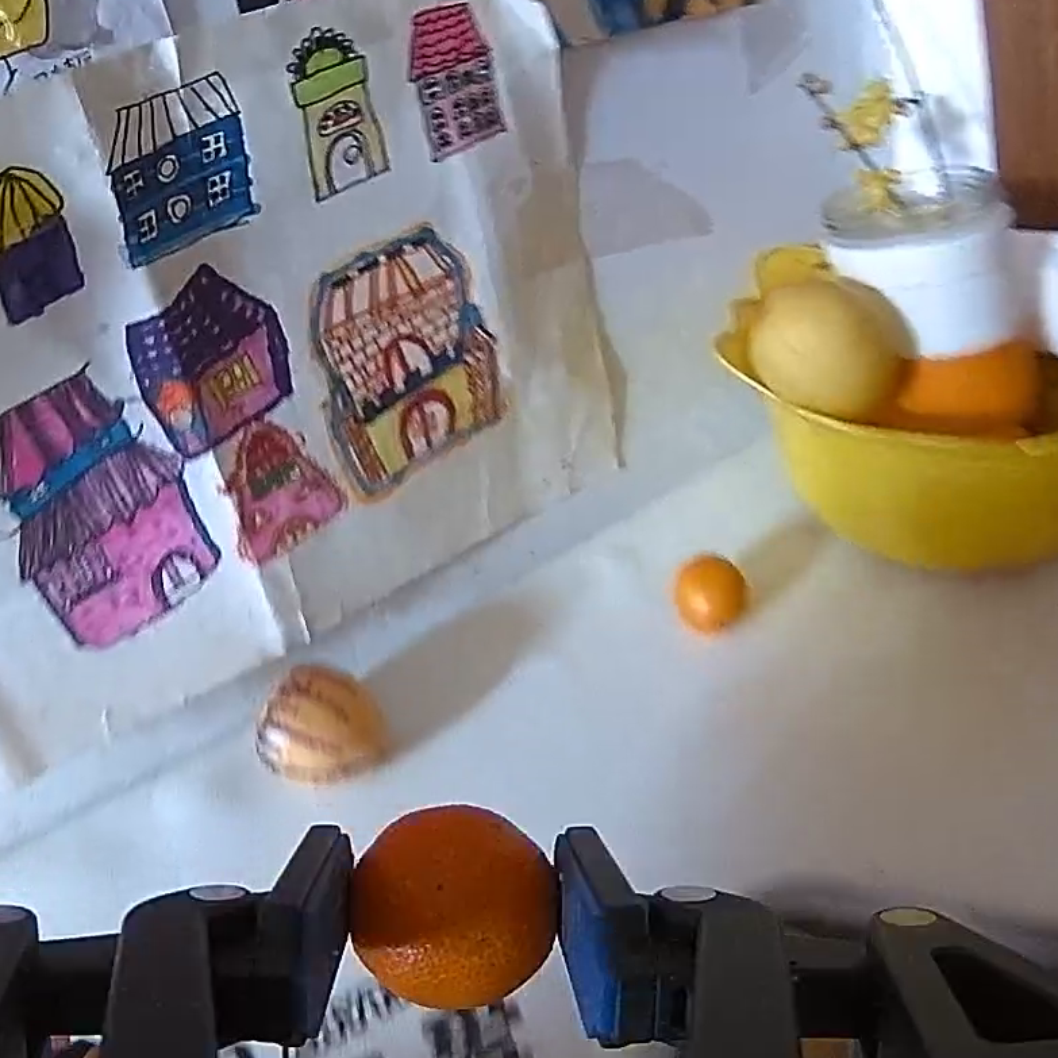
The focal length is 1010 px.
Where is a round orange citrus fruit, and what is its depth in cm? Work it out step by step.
Location: (456, 924)
Edge pixels: (454, 804), (454, 1012)
Apparent size = 1012 - 804 = 208 px
Real size ≈ 2.9 cm
Depth = focal length · real size / apparent size = 1010 · 2.9 / 208 = 14.1 cm
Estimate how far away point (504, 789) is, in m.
0.400
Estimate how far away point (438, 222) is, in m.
0.391
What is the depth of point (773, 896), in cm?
31.5
